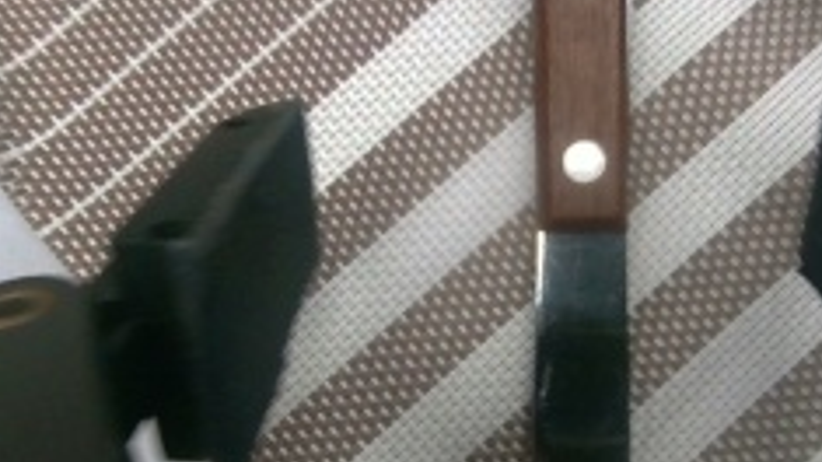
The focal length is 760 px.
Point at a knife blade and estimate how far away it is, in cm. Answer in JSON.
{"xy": [571, 400], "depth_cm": 10.3}
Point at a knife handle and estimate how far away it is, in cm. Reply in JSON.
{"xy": [578, 187], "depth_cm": 10.4}
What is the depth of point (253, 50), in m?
0.119
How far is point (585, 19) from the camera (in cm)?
10.4
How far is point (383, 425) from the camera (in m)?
0.113
